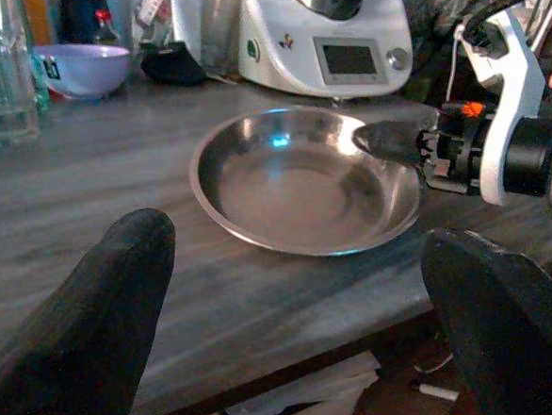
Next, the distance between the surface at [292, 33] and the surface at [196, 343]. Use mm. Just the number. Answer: 516
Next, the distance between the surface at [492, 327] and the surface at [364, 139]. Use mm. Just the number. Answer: 238
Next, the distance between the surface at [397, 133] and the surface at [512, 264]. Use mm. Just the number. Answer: 214
